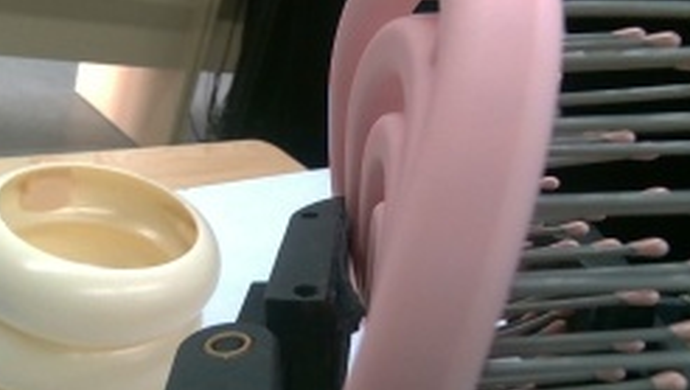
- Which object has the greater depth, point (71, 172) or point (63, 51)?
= point (63, 51)
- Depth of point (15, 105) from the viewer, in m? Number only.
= 2.02
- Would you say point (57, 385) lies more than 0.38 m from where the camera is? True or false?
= False.
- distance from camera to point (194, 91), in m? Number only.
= 1.93
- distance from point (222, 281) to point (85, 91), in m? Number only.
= 2.02
